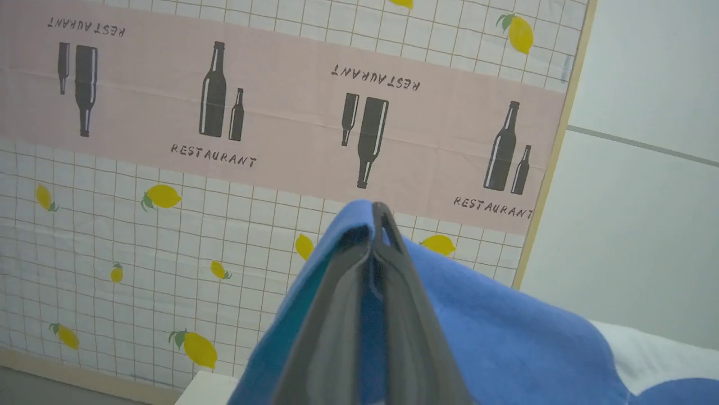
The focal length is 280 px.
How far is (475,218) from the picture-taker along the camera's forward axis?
23.19 inches

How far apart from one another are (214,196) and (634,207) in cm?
113.3

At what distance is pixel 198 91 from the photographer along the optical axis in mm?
541

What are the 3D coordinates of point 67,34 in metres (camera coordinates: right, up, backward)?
(-0.582, 0.318, -0.516)

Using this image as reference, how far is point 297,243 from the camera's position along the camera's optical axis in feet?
1.96

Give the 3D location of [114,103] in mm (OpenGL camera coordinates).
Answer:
(-493, 181, -543)

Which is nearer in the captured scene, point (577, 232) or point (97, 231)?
point (97, 231)

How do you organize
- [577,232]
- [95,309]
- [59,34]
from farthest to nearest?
[577,232] > [95,309] > [59,34]

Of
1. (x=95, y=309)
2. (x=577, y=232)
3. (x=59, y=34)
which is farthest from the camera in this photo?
(x=577, y=232)

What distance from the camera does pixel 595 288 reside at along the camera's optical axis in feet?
2.65

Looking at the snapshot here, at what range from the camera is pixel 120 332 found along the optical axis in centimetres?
63.4

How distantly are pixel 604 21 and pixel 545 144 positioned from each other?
0.46 meters

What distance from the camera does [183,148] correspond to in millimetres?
560

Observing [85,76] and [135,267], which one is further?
[135,267]

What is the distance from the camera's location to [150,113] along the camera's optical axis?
0.55m

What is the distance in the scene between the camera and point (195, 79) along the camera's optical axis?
0.54m

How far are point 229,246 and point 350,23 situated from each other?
1.699 ft

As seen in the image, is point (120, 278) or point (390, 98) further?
point (120, 278)

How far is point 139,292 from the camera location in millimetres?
615

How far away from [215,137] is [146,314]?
452 mm

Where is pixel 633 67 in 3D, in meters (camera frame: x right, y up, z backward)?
(0.760, 0.342, -0.715)

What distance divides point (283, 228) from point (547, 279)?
0.78 meters

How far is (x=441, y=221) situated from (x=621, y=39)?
71.5cm
